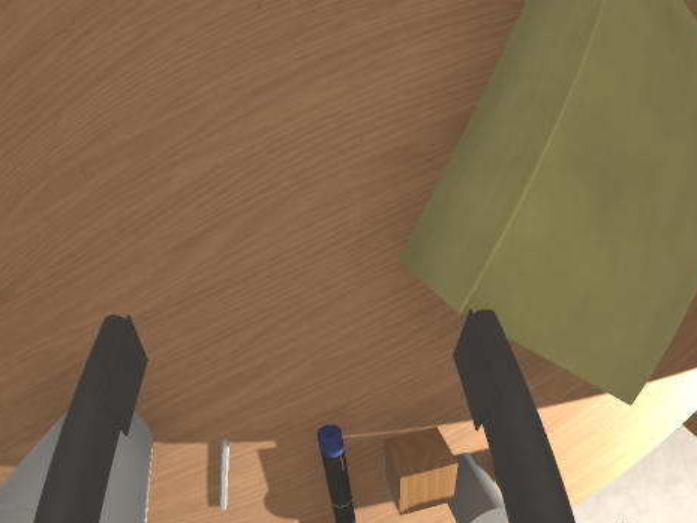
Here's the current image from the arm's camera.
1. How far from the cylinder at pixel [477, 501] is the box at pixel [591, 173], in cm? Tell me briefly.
18.3 centimetres
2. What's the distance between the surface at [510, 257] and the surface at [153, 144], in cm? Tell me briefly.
Roughly 14.7 centimetres in a straight line.
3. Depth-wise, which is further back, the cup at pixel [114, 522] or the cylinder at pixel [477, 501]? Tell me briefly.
Probably the cylinder.
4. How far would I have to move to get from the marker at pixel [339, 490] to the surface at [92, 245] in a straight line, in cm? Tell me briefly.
Best guess: 18.9 centimetres.
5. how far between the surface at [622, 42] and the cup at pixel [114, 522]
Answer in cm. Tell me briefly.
Around 26.4 centimetres.
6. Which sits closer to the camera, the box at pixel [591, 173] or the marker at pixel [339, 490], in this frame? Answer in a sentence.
Pretty sure it's the box.
